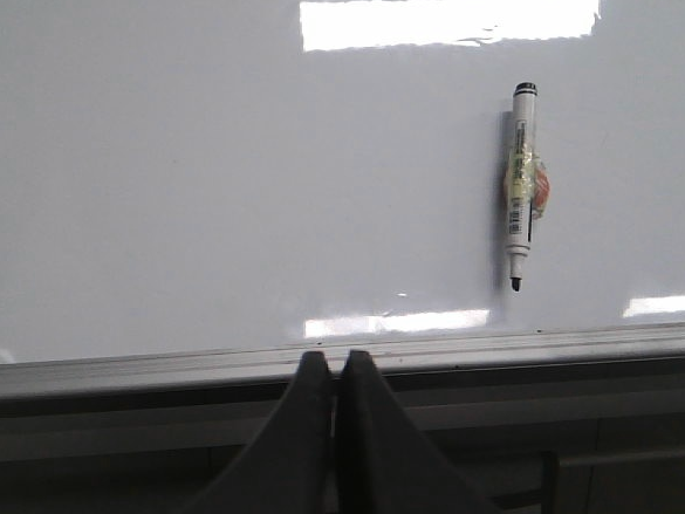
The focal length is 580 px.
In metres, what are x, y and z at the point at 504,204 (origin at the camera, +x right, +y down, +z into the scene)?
(0.105, -0.034, 0.376)

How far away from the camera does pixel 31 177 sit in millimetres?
345

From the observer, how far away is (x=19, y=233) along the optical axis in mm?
337

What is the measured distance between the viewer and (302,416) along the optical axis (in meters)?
0.087

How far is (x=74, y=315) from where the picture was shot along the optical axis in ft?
1.090

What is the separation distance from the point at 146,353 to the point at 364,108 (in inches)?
8.04

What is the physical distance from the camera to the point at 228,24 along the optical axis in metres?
0.382

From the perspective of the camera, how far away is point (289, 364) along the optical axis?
0.338m

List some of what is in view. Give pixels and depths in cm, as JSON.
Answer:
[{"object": "whiteboard", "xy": [194, 204], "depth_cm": 35.3}]

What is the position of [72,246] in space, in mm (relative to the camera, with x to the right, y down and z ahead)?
(-159, -6, 339)

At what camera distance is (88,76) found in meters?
0.363

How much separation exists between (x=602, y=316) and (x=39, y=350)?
1.101 feet

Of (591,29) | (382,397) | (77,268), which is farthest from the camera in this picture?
(591,29)

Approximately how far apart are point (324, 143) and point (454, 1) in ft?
0.481

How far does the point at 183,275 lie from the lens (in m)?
0.343

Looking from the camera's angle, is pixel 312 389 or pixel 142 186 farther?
pixel 142 186

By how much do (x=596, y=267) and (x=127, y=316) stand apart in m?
0.291

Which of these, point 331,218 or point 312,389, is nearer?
point 312,389
